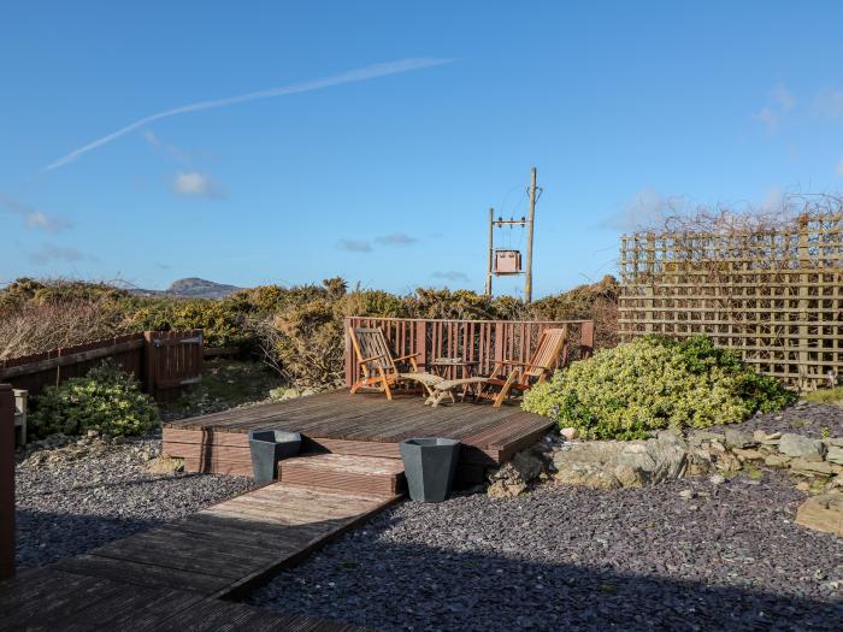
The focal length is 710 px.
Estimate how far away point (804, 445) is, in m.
5.61
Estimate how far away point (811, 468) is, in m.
5.51
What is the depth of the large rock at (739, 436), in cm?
595.7
